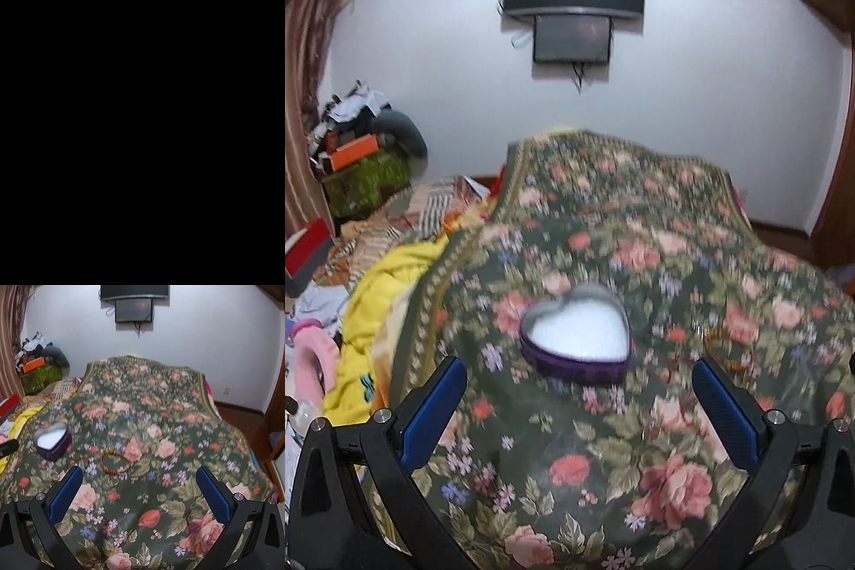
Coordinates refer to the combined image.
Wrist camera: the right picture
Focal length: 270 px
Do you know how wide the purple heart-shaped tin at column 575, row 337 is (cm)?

9.5 centimeters

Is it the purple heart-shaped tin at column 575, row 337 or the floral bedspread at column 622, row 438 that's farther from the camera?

The purple heart-shaped tin

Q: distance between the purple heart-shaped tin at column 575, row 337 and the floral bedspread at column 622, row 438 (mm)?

96 millimeters

